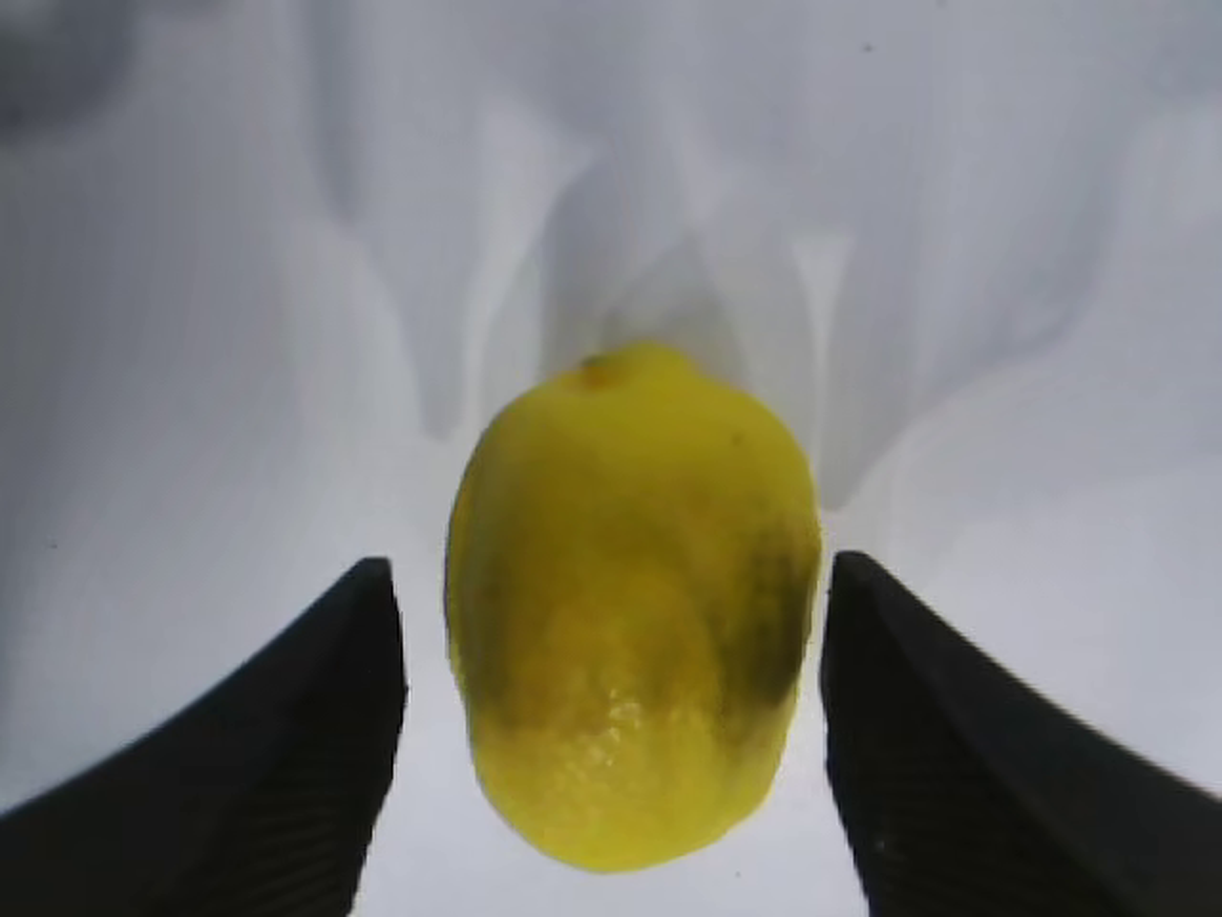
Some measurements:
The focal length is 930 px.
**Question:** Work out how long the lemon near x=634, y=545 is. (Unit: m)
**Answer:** 0.068

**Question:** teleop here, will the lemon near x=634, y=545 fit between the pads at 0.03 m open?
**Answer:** No

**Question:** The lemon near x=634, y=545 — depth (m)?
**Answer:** 0.106

